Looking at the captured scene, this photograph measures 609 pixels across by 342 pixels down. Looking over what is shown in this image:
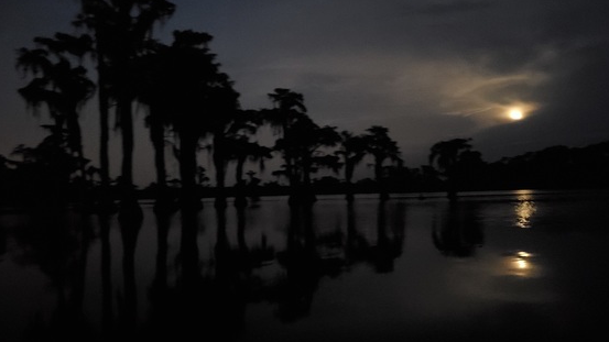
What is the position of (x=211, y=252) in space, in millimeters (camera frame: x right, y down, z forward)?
(-2570, 2264, 12037)

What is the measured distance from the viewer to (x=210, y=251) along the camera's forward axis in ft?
40.2

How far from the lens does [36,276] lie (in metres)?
9.04

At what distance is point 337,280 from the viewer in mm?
7895

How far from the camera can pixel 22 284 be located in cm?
837

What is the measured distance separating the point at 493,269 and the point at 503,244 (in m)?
3.95

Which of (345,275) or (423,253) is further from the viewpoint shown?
(423,253)

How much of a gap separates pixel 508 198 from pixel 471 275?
50.9 m

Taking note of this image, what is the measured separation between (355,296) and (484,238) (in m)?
8.24

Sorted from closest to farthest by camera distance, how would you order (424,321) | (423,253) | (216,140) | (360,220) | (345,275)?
1. (424,321)
2. (345,275)
3. (423,253)
4. (360,220)
5. (216,140)

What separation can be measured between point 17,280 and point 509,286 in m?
9.24

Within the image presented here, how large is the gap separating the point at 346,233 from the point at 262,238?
3182 mm

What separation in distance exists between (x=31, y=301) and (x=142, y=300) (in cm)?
195

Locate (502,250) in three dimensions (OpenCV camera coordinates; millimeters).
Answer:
(4924, 1973, 10830)

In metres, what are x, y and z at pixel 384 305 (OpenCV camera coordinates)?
(1.14, 1.90, 6.15)

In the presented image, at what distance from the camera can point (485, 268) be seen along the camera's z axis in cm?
847

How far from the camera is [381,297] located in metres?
6.59

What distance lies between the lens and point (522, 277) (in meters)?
7.56

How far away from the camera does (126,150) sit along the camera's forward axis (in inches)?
977

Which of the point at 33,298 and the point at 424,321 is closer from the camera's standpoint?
the point at 424,321

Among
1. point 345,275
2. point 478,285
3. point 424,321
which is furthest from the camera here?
point 345,275

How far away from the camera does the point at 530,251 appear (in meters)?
10.5
